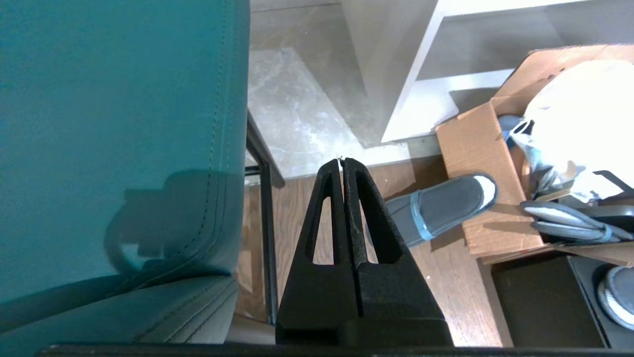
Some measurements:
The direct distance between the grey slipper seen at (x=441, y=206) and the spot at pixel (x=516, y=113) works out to 24.7 cm.
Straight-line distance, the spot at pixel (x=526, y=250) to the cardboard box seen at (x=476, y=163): 17.9 cm.
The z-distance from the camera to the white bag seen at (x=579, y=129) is 55.5 cm.
